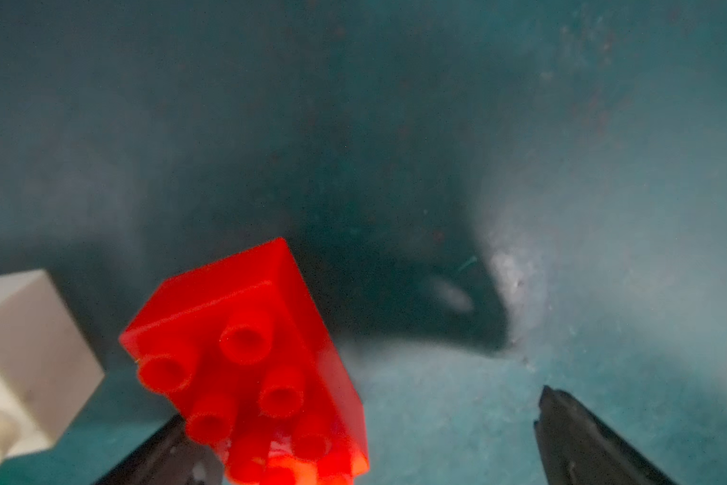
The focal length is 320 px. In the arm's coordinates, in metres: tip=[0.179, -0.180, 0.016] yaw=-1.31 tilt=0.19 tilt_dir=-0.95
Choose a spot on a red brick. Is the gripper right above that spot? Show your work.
Red brick: at (251, 361)
Spot straight below the gripper: (383, 388)
Gap right in the image ≈ -0.028 m
Gap up in the image ≈ 0.039 m
Image right, in the arm's axes = (cos(yaw), sin(yaw)) = (cos(-1.31), sin(-1.31)) = (0.258, -0.966)
Image up, in the arm's axes = (-sin(yaw), cos(yaw)) = (0.966, 0.258)
Move = gap right · image right + gap up · image up = -0.028 · (0.258, -0.966) + 0.039 · (0.966, 0.258) = (0.030, 0.037) m
Target = tip + move = (0.179, -0.180) + (0.030, 0.037) = (0.209, -0.143) m
Length of the move = √(0.030² + 0.037²) = 0.048 m
Lined up (within 0.02 m)? 0.048 ≥ 0.02, so no
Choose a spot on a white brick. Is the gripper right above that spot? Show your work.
White brick: at (8, 366)
Spot straight below the gripper: (383, 388)
Gap right in the image ≈ -0.076 m
Gap up in the image ≈ 0.036 m
Image right, in the arm's axes = (cos(yaw), sin(yaw)) = (cos(-1.31), sin(-1.31)) = (0.258, -0.966)
Image up, in the arm's axes = (-sin(yaw), cos(yaw)) = (0.966, 0.258)
Move = gap right · image right + gap up · image up = -0.076 · (0.258, -0.966) + 0.036 · (0.966, 0.258) = (0.015, 0.083) m
Target = tip + move = (0.179, -0.180) + (0.015, 0.083) = (0.194, -0.097) m
Length of the move = √(0.015² + 0.083²) = 0.084 m
Lined up (within 0.02 m)? 0.084 ≥ 0.02, so no
